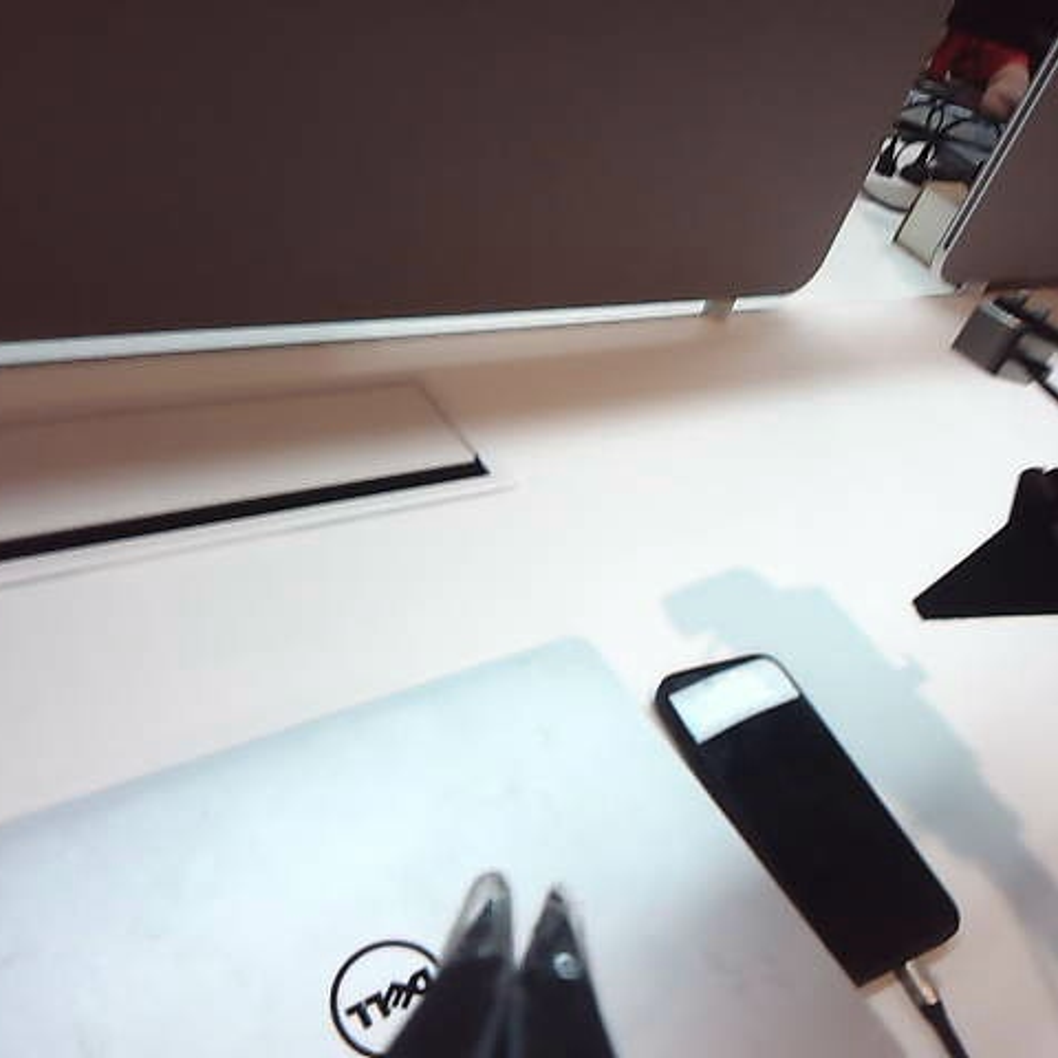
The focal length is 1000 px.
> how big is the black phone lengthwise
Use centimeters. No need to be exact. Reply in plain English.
Estimated 16 centimetres.
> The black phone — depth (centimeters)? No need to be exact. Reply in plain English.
Its depth is about 49 centimetres.
